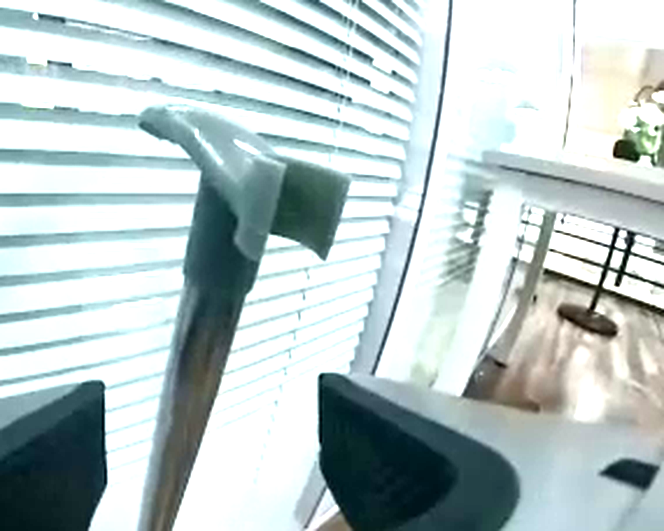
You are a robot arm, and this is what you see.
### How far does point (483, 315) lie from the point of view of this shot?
625 millimeters

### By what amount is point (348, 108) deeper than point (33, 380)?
150 millimeters

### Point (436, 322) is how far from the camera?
695 millimeters

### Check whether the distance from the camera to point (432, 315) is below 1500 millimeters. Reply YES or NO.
YES

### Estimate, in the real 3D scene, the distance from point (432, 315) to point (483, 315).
90 millimeters

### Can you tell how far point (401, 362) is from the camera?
627 millimeters

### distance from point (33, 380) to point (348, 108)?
325 millimeters

